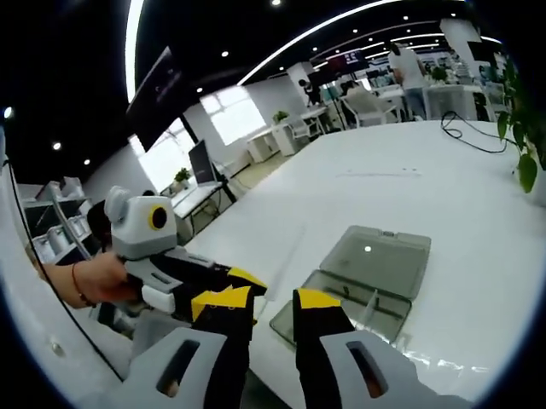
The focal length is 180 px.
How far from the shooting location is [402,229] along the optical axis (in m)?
0.286

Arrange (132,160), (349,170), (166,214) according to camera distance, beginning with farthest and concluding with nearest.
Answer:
1. (132,160)
2. (349,170)
3. (166,214)

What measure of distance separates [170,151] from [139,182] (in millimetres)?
1185

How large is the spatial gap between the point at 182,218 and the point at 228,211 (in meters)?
0.220

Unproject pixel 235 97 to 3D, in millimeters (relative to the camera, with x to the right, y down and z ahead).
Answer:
(-1200, -3448, 4763)

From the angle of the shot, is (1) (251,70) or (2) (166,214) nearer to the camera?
(2) (166,214)

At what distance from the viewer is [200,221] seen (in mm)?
3178

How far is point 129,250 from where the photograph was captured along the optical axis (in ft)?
0.435

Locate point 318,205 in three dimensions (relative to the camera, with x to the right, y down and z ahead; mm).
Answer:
(128, -7, 504)

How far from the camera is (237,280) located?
0.182 metres

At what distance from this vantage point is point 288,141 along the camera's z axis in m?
3.724

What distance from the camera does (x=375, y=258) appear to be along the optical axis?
251 millimetres

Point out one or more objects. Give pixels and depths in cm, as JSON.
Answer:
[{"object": "box", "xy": [379, 250], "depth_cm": 26.0}]

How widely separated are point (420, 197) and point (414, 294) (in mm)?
266

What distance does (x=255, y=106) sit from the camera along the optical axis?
5.116 metres

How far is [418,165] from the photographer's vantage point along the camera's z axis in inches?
15.78

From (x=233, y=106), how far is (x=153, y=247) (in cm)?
568.2

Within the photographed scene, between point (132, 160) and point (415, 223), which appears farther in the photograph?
point (132, 160)
